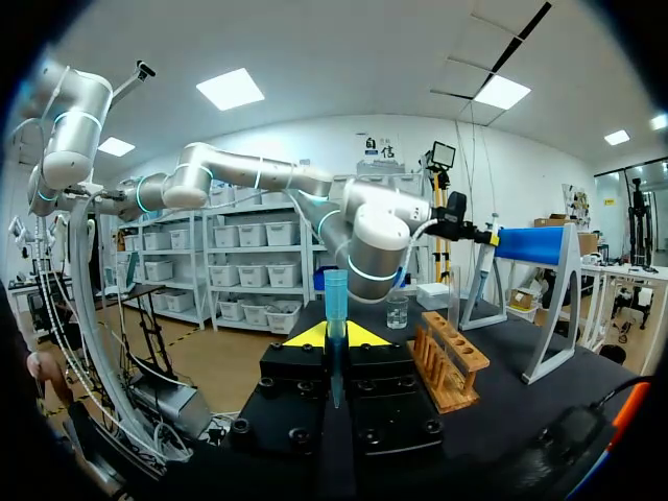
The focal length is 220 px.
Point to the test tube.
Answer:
(336, 303)

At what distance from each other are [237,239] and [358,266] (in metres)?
2.150

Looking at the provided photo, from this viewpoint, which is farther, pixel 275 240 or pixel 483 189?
pixel 483 189

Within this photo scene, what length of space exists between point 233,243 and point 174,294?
1271 millimetres

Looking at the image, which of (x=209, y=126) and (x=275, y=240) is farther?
(x=209, y=126)

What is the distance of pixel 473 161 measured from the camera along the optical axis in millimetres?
2461

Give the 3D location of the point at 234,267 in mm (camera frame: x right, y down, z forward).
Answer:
(-1121, 256, 2181)

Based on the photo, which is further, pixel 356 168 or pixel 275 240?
pixel 356 168

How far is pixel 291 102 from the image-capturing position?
2.211 m

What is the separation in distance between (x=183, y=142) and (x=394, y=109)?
320.2 cm

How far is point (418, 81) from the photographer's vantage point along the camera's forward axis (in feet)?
5.838

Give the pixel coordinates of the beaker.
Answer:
(397, 311)

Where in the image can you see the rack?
(449, 361)

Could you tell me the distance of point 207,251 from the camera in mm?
2145

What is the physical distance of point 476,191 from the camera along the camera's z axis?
2461 mm

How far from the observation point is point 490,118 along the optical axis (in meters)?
2.204

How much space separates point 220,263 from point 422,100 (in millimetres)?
3286

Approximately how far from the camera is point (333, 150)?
8.449 ft

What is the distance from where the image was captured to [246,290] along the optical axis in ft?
6.853

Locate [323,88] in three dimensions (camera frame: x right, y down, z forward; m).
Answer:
(-0.167, -1.713, 1.979)
